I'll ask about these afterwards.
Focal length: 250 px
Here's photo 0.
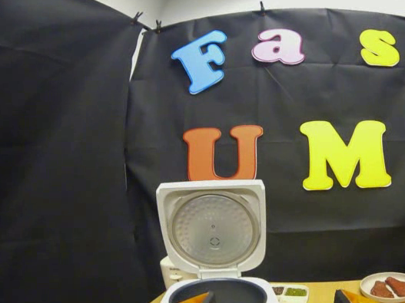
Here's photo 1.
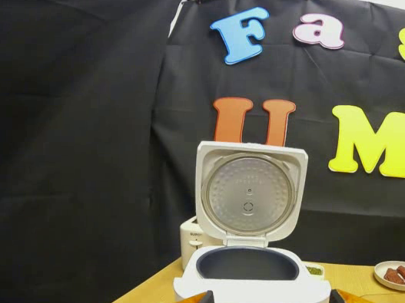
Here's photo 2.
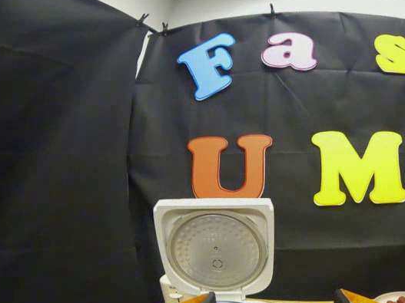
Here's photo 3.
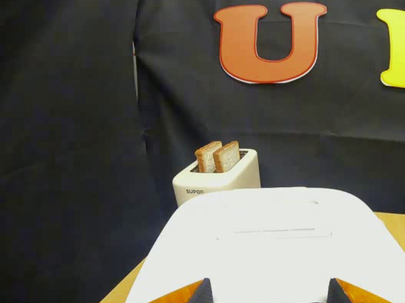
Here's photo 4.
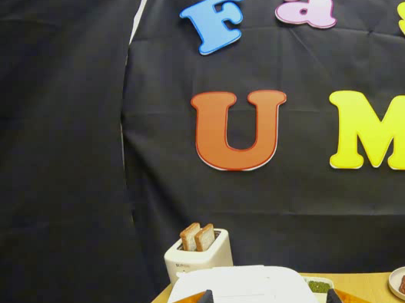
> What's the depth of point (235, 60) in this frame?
About 30.0 inches.
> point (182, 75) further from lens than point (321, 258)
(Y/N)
Y.
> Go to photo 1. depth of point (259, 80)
Somewhere near 34.7 inches.
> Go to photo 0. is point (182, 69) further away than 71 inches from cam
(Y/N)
N.
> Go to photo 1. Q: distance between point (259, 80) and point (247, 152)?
Approximately 21.2 inches.
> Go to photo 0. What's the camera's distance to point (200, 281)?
18.4 inches.
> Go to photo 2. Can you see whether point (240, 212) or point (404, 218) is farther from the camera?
Point (404, 218) lies farther out.
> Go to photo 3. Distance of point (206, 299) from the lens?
Around 4.9 inches.
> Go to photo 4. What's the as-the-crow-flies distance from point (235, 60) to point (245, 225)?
It comes to 23.8 inches.
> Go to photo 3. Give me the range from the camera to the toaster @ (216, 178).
It's roughly 15.6 inches from the lens.
